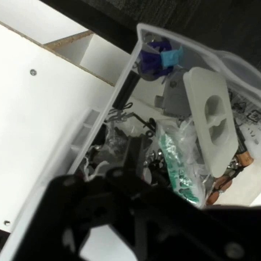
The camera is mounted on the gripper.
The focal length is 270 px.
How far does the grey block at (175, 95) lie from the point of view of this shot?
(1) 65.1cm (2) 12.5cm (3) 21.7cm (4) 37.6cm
(3)
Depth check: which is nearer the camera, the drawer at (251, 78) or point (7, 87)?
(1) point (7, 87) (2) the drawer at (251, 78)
(2)
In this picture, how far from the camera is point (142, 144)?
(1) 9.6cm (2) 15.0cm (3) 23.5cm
(2)
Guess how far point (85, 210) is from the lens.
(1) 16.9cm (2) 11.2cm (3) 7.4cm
(2)
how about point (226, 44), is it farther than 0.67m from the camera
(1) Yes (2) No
(1)
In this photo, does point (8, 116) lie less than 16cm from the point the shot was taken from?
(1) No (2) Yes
(1)
